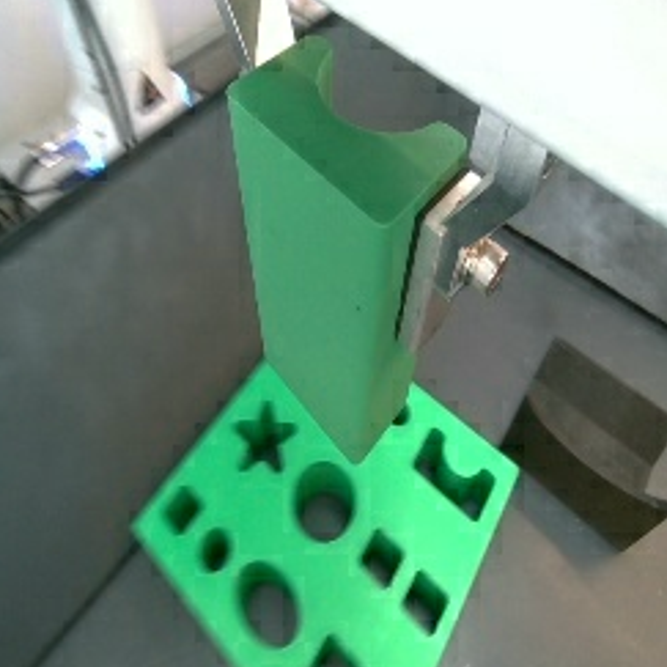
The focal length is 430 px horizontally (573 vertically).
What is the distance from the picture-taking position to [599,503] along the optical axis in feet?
1.231

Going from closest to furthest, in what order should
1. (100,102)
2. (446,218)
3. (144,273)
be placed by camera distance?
(446,218), (144,273), (100,102)

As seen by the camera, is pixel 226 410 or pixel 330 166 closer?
pixel 330 166

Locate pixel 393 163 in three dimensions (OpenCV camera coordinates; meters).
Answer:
(0.016, -0.035, 0.117)

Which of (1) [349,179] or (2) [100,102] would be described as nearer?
(1) [349,179]

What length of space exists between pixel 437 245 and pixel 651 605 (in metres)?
0.397

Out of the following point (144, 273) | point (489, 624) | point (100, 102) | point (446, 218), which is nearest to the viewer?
point (446, 218)

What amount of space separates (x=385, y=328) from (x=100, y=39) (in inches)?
18.99

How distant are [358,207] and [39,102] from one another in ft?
2.590

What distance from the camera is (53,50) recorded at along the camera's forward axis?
668mm

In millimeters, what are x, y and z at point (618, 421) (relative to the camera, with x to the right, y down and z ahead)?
(281, 65, 428)

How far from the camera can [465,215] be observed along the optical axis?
0.356ft

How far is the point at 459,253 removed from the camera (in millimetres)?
110

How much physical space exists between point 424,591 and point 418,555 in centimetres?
3.0

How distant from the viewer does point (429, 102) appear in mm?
595

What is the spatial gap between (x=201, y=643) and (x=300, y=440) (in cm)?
14.8

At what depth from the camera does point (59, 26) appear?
2.174 ft

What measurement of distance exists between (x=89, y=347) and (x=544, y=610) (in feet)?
1.381

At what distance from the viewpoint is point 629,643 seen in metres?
0.352

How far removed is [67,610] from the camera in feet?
1.143

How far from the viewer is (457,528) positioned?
344 millimetres

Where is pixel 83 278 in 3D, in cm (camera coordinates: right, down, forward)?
(-21.3, -3.5, 35.7)
